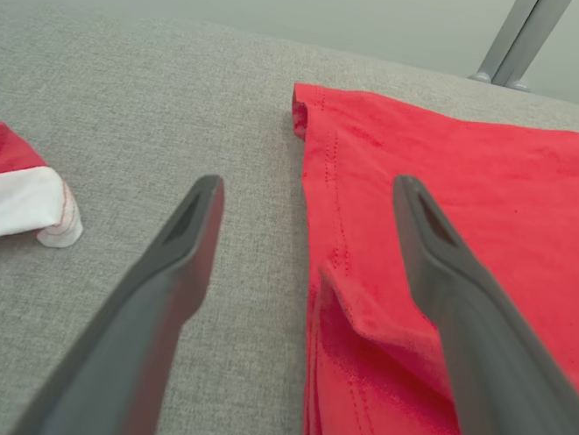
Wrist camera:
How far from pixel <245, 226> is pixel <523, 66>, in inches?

24.9in.

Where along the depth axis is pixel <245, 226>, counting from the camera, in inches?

8.0in.

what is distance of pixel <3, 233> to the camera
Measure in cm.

16.5cm.

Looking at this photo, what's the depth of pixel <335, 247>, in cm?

17.8cm.

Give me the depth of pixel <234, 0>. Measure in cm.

59.5cm.

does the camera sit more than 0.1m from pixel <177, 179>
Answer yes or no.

Yes.

